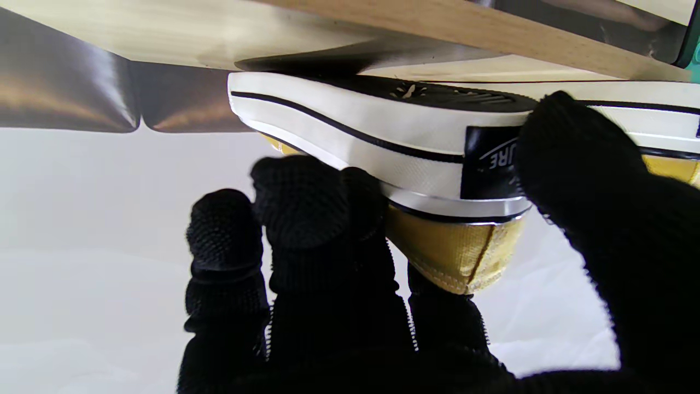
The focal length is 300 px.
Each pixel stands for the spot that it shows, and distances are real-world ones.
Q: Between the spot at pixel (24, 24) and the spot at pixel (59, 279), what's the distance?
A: Approx. 211 mm.
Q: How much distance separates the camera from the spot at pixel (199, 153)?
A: Approx. 290 mm.
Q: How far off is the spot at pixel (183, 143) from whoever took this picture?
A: Approx. 282 mm.
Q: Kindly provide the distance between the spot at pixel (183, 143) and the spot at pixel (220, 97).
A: Approx. 56 mm.
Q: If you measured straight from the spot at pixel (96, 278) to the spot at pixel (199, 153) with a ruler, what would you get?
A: Approx. 150 mm.
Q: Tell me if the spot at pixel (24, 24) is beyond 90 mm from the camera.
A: Yes.
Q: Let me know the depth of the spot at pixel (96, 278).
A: Approx. 276 mm.
